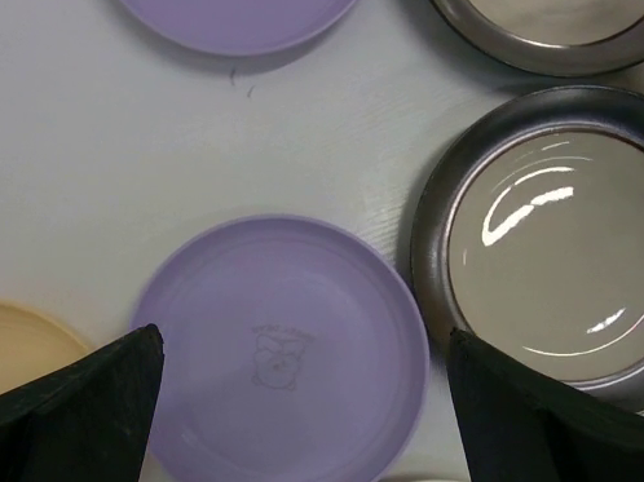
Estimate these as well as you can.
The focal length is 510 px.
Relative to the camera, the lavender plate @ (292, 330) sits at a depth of 34.8 centimeters.
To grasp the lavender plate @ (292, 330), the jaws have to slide left.
